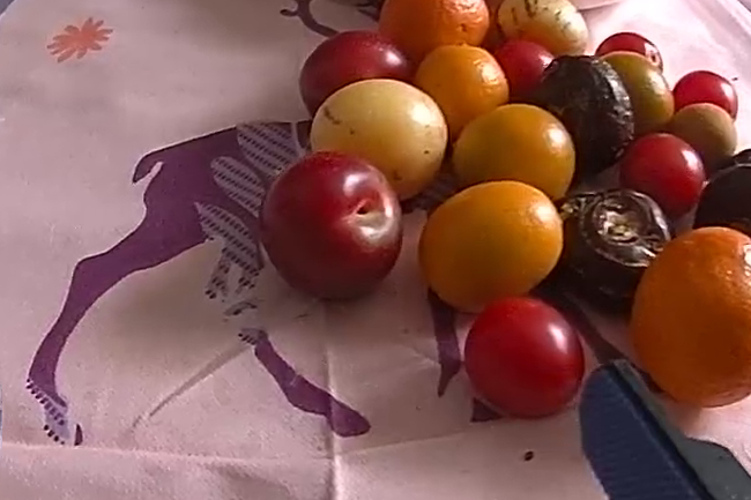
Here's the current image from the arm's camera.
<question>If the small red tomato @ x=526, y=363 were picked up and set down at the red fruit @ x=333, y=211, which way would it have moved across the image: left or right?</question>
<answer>left</answer>
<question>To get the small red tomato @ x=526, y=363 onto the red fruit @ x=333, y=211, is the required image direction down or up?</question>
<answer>up</answer>
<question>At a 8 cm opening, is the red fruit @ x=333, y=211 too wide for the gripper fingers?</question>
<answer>no</answer>
